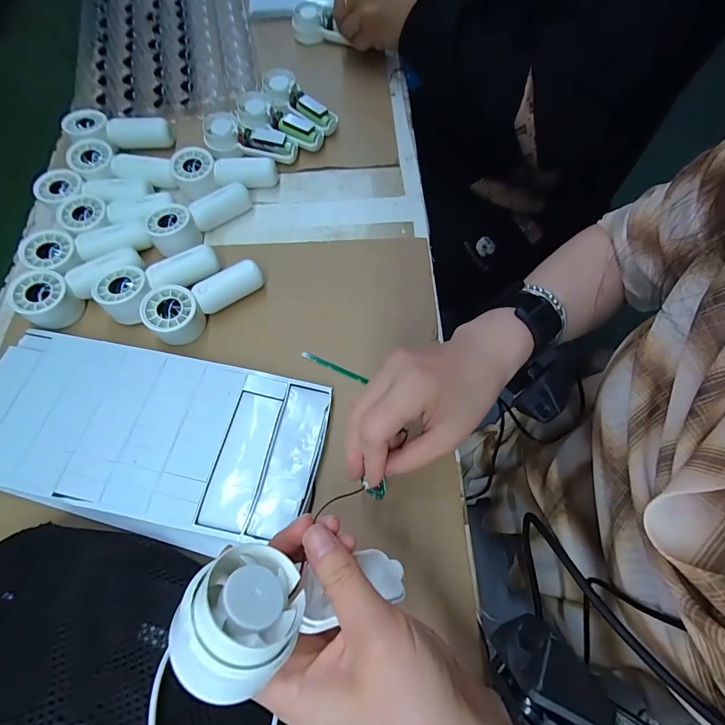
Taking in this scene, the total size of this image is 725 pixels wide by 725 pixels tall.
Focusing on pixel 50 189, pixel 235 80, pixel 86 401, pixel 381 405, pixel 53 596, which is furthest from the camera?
pixel 235 80

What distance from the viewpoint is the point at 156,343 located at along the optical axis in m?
0.34

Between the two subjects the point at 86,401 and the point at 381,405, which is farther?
the point at 86,401

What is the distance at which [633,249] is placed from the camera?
285 mm

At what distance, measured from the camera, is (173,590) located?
0.24 meters

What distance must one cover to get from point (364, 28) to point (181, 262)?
0.37 meters

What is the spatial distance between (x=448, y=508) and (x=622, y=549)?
0.12 metres

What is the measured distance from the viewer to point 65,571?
0.778ft

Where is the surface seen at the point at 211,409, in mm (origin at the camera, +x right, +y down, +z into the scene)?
(-125, 39, 299)

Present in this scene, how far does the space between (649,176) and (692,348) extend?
478 millimetres

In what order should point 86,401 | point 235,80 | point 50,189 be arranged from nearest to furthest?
point 86,401 < point 50,189 < point 235,80

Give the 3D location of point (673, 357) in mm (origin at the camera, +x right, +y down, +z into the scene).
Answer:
(182, -3, 212)

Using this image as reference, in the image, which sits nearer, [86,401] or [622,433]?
[622,433]

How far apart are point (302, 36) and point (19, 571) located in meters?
0.68

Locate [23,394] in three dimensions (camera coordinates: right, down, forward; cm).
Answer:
(-29.4, 2.8, 31.1)

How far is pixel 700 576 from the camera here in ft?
0.48

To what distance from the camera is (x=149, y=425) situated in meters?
0.29

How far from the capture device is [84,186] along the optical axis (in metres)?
0.39

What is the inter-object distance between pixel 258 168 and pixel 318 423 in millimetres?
297

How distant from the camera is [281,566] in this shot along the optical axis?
15.9 cm

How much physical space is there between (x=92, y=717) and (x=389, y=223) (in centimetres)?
43.5

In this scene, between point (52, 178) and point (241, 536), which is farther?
point (52, 178)

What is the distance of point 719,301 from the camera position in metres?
0.18
